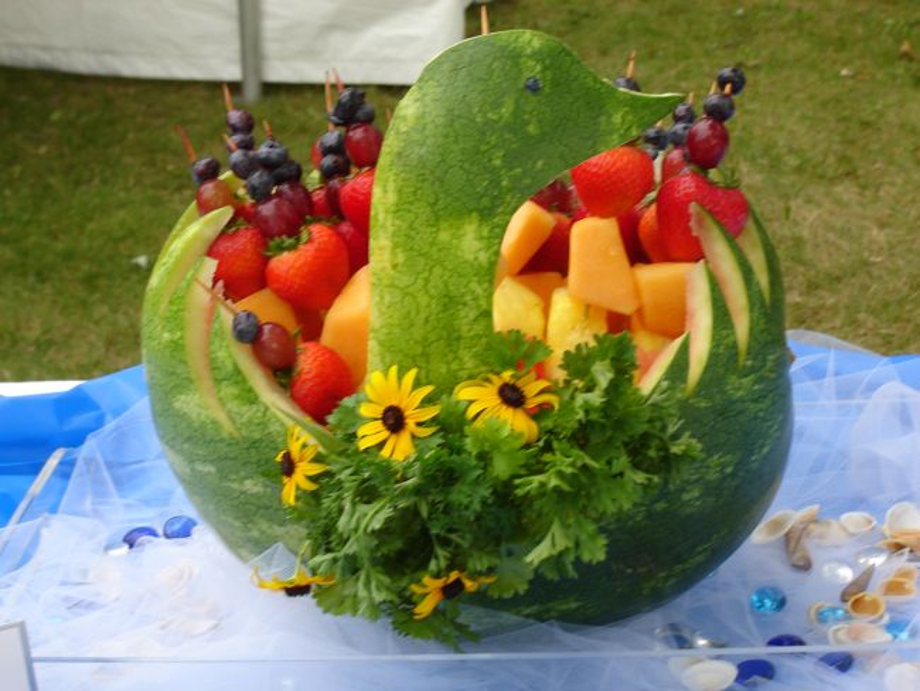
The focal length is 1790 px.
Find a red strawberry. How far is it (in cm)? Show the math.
Position in the image: (681, 213)
Opposite edges: (660, 231), (739, 190)
Size in pixels = sqrt((739 - 660)^2 + (231 - 190)^2) = 89 px
Physical size: about 4.5 cm
Distance = focal length * physical size / size in pixels = 1790 * 4.5 / 89 = 90.5 cm
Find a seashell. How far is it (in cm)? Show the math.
Position in the image: (858, 633)
Opposite edges: (828, 633), (890, 635)
Size in pixels = sqrt((890 - 828)^2 + (635 - 633)^2) = 62 px
Physical size: about 3.3 cm
Distance = focal length * physical size / size in pixels = 1790 * 3.3 / 62 = 95.3 cm
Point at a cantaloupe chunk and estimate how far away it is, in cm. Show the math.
Position in the image: (351, 323)
Opposite edges: (354, 380), (358, 269)
Size in pixels = sqrt((358 - 354)^2 + (380 - 269)^2) = 111 px
Physical size: about 5.7 cm
Distance = focal length * physical size / size in pixels = 1790 * 5.7 / 111 = 91.9 cm
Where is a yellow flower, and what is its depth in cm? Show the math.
Position in the image: (507, 400)
Opposite edges: (455, 392), (558, 407)
Size in pixels = sqrt((558 - 455)^2 + (407 - 392)^2) = 104 px
Physical size: about 5.0 cm
Distance = focal length * physical size / size in pixels = 1790 * 5.0 / 104 = 86.1 cm
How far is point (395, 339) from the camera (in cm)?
88.4
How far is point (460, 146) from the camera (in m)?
0.877
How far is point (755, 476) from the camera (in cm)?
92.9
